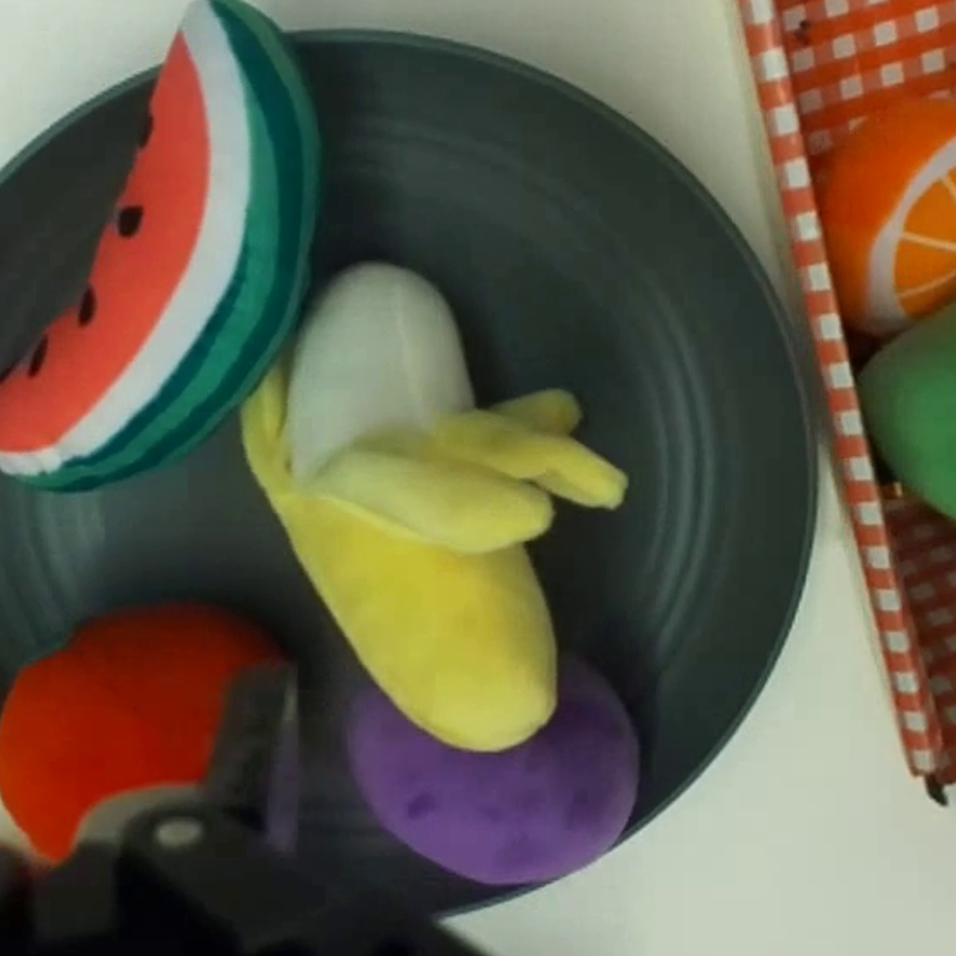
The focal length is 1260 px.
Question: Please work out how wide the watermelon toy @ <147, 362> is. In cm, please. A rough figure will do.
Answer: 5

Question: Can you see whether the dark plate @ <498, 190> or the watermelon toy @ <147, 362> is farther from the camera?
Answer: dark plate

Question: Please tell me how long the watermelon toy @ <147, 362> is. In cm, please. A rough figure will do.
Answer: 12

